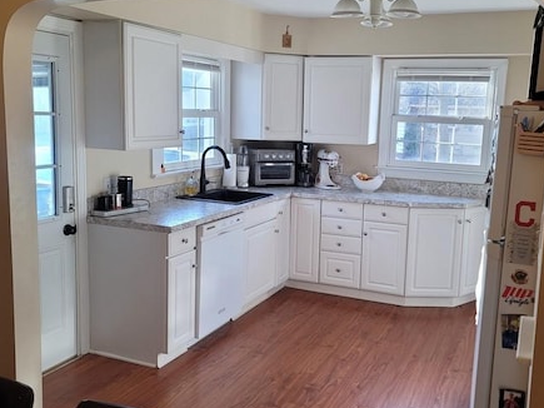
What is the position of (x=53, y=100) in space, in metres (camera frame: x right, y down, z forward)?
(-1.27, -0.60, 3.49)

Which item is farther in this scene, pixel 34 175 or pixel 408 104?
pixel 408 104

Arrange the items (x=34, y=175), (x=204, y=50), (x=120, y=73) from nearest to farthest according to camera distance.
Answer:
(x=34, y=175)
(x=120, y=73)
(x=204, y=50)

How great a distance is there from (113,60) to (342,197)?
2.20 meters

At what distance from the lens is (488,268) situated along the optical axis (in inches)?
103

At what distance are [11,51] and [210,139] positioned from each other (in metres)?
2.65

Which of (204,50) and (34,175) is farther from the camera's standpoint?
(204,50)

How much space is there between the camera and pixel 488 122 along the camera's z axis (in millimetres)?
4957

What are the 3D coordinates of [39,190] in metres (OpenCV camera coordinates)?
(-1.35, -0.08, 3.49)

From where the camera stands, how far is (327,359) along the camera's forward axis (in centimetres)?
386

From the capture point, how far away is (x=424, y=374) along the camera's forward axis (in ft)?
12.0

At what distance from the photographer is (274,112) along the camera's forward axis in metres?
5.19

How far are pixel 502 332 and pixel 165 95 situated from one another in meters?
2.49

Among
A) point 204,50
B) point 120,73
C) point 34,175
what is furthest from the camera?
point 204,50

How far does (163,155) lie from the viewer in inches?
173

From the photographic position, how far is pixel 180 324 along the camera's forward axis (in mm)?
3760

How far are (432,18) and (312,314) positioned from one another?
2605 mm

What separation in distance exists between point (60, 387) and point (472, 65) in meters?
3.94

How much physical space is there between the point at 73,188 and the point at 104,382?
3.82 feet

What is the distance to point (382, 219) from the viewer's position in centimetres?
481

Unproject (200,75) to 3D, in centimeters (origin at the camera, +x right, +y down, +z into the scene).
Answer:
(-58, -104, 482)

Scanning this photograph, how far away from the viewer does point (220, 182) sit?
5164 mm

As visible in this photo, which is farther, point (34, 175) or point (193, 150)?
point (193, 150)
